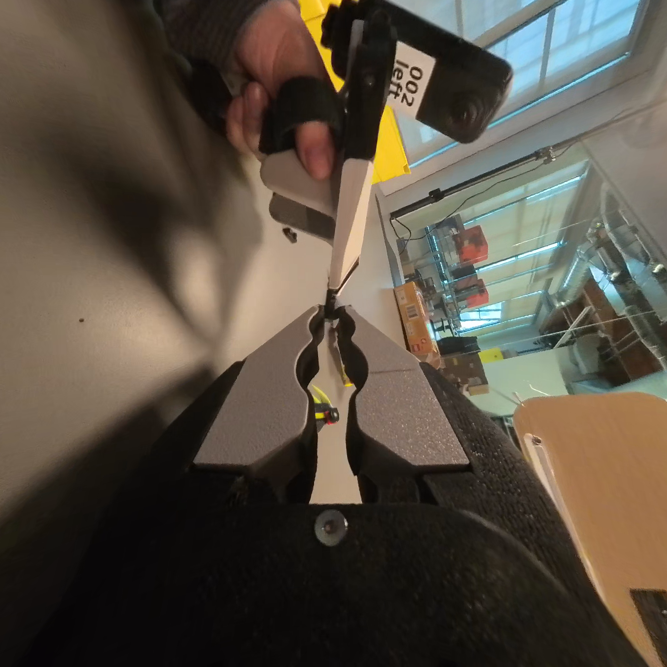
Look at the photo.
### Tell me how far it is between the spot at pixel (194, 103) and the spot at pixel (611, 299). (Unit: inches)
204.6in.

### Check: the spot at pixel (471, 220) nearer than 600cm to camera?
Yep.

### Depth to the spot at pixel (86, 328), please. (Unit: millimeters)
93mm.

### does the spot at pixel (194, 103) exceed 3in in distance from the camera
Yep.

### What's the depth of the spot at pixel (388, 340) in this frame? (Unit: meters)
0.106m.

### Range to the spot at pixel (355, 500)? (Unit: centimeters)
22.1cm.

